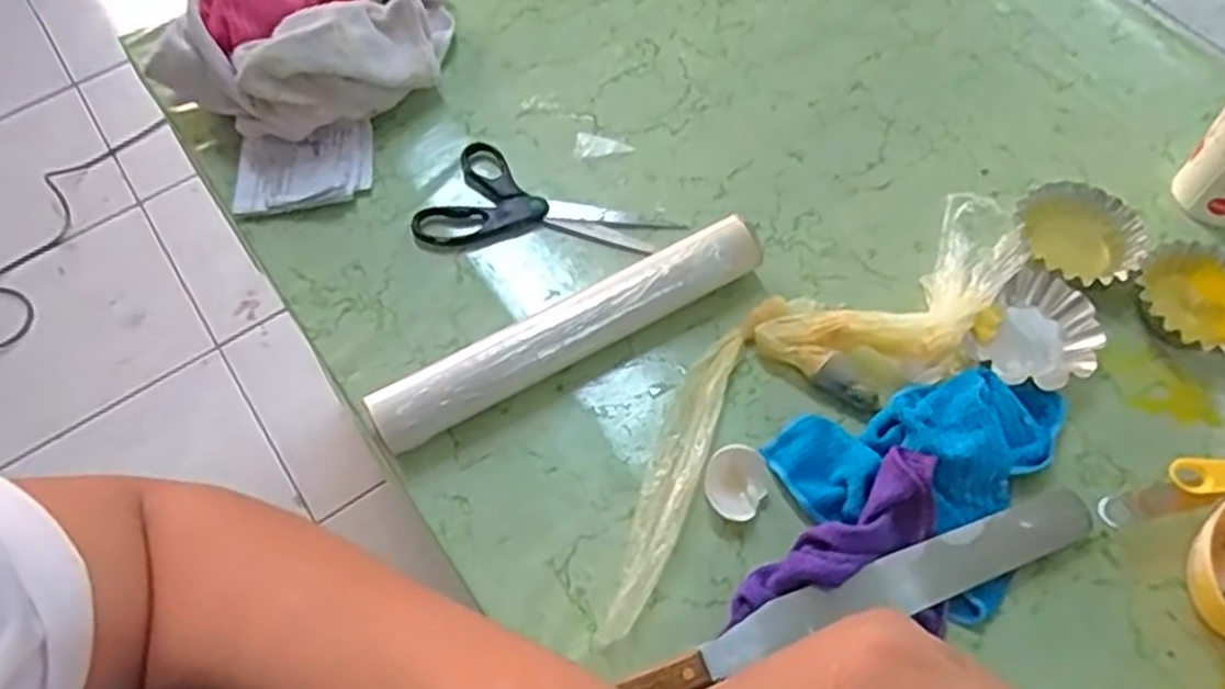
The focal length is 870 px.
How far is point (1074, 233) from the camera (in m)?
0.652
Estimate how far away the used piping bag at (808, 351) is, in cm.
60.9
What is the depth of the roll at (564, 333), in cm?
63.1
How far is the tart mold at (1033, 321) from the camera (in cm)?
62.9
